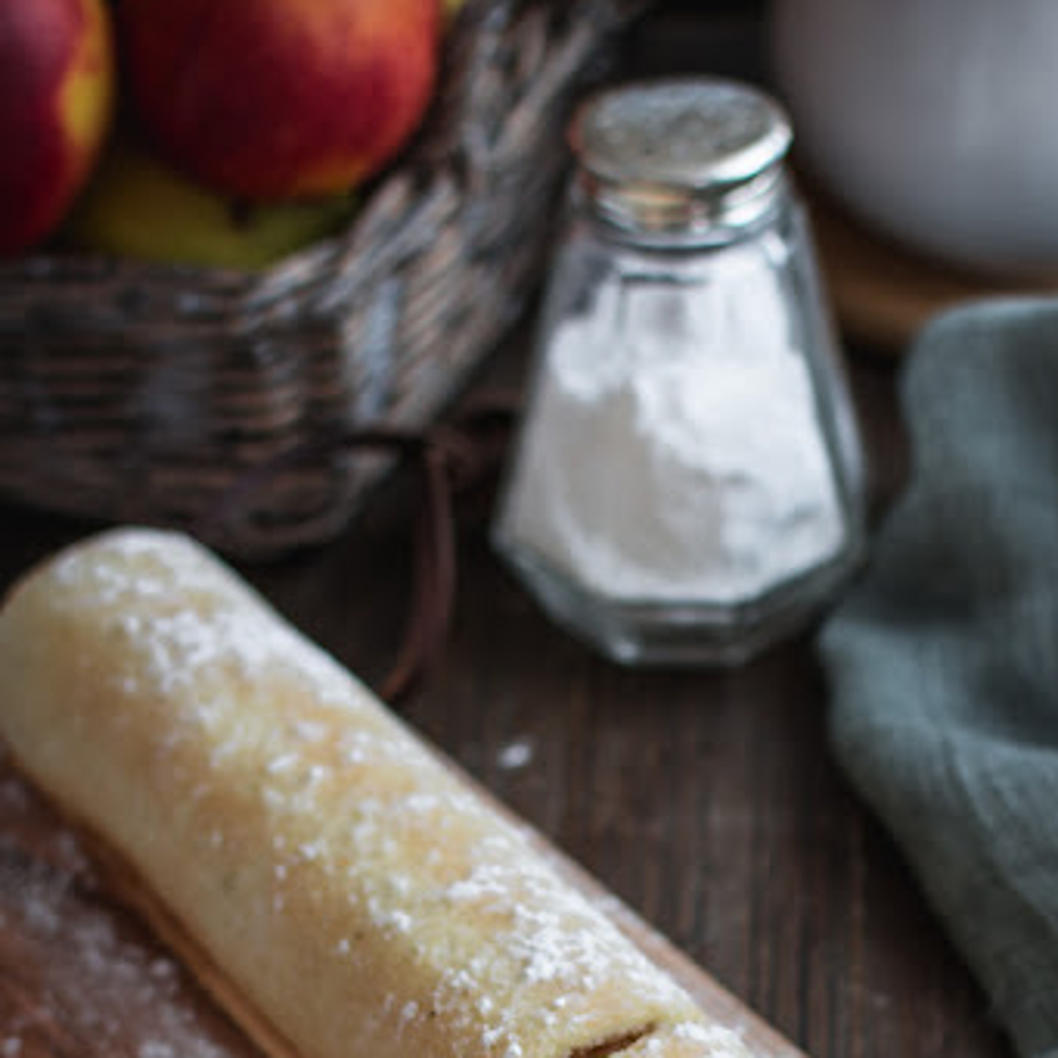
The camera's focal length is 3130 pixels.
<question>Report the depth value at the metal shaker lid.
[a] 26.4 cm [b] 16.3 cm [c] 42.8 cm [d] 69.3 cm</question>
<answer>d</answer>
<question>In the real world, how wide is the glass sugar shaker?
[a] 43.3 cm [b] 23.9 cm [c] 7.3 cm [d] 13.2 cm</question>
<answer>c</answer>
<question>teleop here, will the metal shaker lid fit between the pads at 2 cm open?
[a] Yes [b] No</question>
<answer>b</answer>
